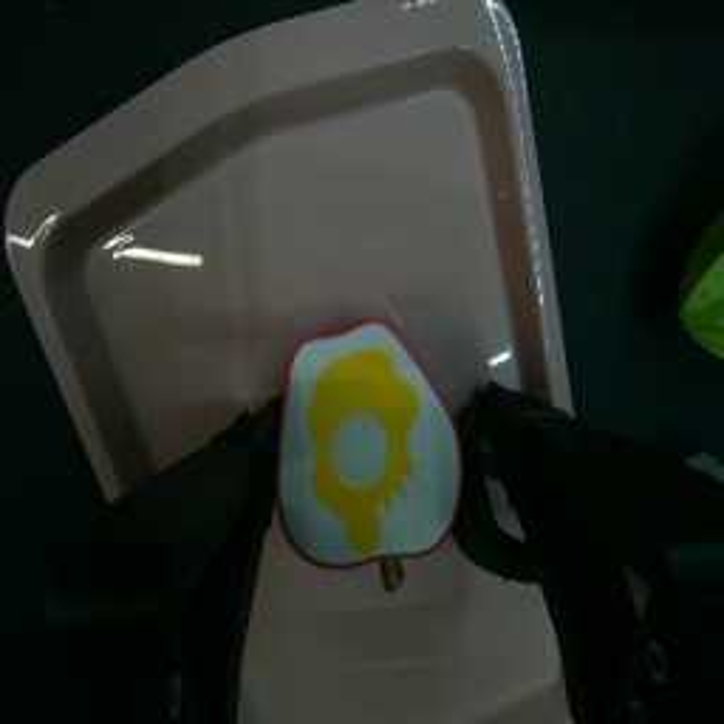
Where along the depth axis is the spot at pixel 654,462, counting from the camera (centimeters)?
~9.0 centimeters
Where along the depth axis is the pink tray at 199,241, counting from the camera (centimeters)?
~14.0 centimeters
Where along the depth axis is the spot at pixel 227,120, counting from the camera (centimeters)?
~12.3 centimeters
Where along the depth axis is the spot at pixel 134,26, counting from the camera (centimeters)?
~13.0 centimeters
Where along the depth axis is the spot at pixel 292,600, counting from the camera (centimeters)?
~17.1 centimeters
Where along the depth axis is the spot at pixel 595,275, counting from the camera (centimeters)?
~15.9 centimeters
